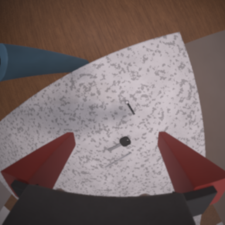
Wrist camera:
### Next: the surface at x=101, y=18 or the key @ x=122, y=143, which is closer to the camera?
key @ x=122, y=143

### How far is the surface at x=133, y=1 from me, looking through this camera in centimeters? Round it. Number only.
67

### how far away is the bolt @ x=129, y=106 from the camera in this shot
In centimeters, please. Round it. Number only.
22

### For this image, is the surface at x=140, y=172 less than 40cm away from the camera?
yes

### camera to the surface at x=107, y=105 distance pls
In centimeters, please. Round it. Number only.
23

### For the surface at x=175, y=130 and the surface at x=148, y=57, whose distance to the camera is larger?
surface at x=175, y=130

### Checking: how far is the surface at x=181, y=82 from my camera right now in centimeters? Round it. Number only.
20

